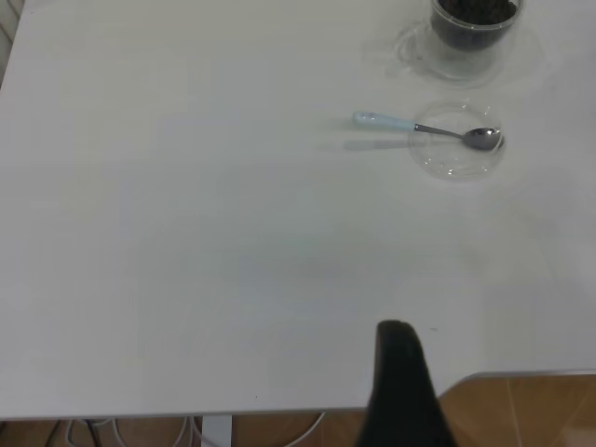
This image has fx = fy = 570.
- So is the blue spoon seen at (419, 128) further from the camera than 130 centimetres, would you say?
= No.
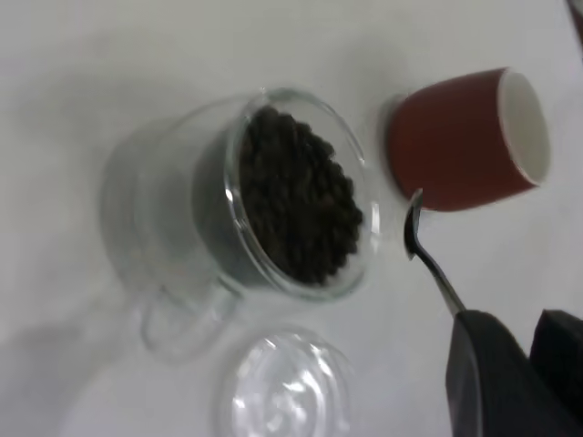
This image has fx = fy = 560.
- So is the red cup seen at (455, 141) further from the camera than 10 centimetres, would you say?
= Yes.
